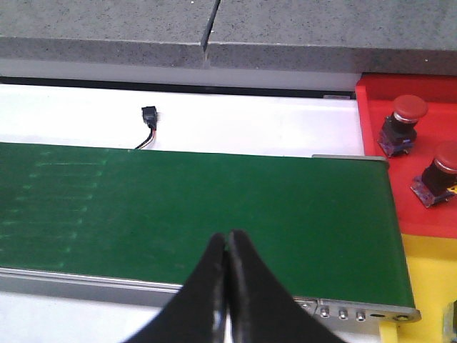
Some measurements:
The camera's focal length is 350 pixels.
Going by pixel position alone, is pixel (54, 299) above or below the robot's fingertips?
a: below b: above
a

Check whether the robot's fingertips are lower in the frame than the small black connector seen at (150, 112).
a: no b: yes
b

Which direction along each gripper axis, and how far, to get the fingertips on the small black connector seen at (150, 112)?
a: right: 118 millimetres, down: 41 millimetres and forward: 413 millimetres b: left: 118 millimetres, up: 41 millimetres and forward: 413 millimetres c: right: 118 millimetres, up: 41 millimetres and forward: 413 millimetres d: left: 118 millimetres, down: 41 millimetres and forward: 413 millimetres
d

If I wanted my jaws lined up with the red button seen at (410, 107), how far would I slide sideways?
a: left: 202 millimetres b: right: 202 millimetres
b

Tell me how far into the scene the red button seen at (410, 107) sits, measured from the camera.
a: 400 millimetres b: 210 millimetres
a

